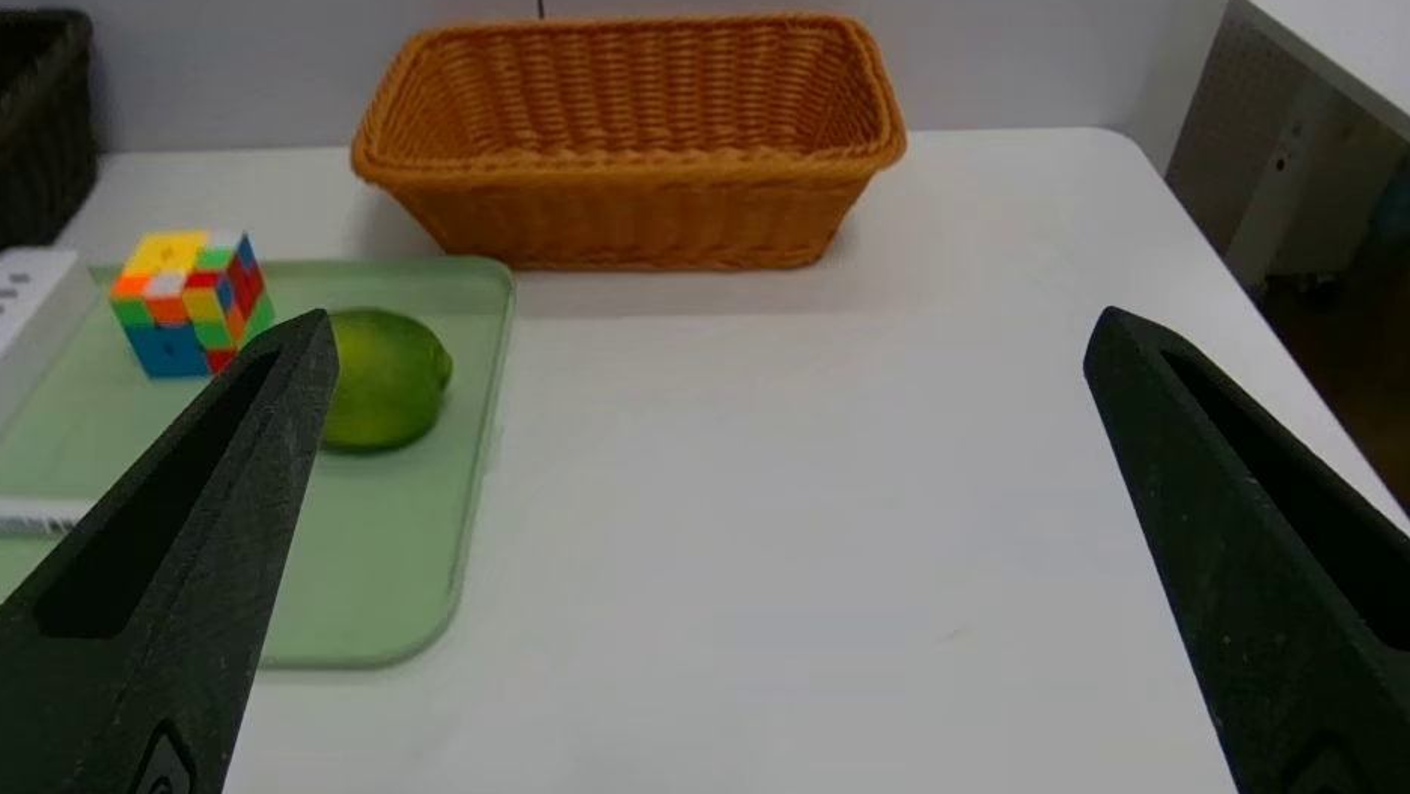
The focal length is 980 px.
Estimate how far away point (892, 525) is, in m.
0.422
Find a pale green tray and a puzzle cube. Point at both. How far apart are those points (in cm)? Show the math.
Pale green tray: pixel (371, 582), depth ≈ 40.9 cm
Puzzle cube: pixel (184, 296), depth ≈ 47.4 cm
Offset in the image plane ≈ 16.6 cm
Depth offset = 47.4 − 40.9 = 6.5 cm
Distance = √(offset in the image plane² + depth offset²) = √(16.6² + 6.5²) = 17.8 cm
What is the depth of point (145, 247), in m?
0.501
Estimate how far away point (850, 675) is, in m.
0.370
